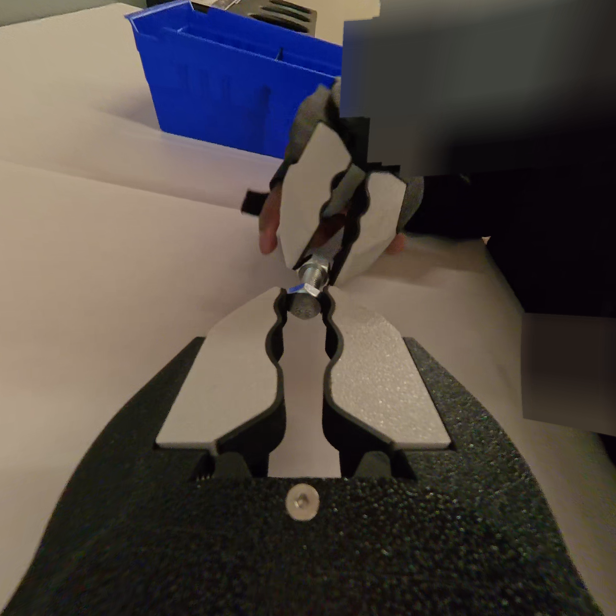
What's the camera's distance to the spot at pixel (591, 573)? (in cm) 15.0 centimetres
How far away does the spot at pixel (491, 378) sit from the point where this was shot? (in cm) 22.2 centimetres
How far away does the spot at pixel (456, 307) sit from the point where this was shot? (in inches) 10.5 inches
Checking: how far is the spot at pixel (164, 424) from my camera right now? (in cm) 6.6 centimetres
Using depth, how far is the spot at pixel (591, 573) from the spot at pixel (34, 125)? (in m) 0.592 metres
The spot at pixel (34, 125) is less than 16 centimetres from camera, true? no
